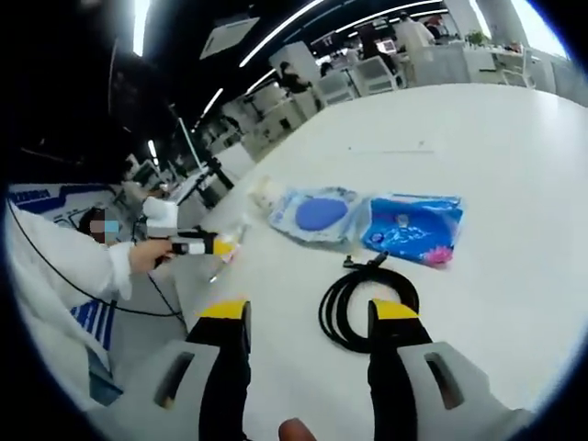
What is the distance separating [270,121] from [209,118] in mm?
1613

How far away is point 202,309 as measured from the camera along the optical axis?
337mm

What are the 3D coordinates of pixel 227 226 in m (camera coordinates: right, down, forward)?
(-0.230, 0.033, 0.550)

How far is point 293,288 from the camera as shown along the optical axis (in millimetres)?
270

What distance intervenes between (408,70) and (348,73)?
0.989 meters

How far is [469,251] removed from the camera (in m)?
0.165

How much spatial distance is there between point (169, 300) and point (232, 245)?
27.6 centimetres

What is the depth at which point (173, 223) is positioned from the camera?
29.9 cm

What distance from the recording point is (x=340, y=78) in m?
2.373

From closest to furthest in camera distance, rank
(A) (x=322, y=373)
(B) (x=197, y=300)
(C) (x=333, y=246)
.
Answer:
1. (A) (x=322, y=373)
2. (C) (x=333, y=246)
3. (B) (x=197, y=300)

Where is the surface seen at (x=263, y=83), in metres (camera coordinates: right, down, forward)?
(-1.038, -3.343, 4.017)

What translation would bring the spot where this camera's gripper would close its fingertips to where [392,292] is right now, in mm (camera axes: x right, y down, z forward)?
(89, 32, 65)

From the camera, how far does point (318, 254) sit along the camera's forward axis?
0.295m

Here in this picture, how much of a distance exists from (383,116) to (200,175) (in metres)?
0.705

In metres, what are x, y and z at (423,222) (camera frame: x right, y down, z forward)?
(0.152, 0.009, 0.217)

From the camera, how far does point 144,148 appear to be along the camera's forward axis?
311.5 cm

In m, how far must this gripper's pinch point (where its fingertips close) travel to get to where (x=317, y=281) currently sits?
0.137

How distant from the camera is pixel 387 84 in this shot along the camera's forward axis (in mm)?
1936

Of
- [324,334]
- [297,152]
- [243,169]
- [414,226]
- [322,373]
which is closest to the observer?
[322,373]

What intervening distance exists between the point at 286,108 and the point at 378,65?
8.836 feet

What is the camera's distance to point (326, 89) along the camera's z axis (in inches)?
100.50

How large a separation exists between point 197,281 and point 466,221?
560mm

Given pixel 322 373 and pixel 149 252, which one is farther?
pixel 149 252

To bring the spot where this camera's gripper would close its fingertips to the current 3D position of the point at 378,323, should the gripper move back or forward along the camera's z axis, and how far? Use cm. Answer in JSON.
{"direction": "back", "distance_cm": 5.2}

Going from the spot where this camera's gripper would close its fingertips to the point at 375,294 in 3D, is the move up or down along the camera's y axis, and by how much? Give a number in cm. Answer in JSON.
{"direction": "down", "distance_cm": 3.7}

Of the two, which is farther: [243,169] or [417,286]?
[243,169]

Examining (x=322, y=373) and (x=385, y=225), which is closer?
(x=322, y=373)
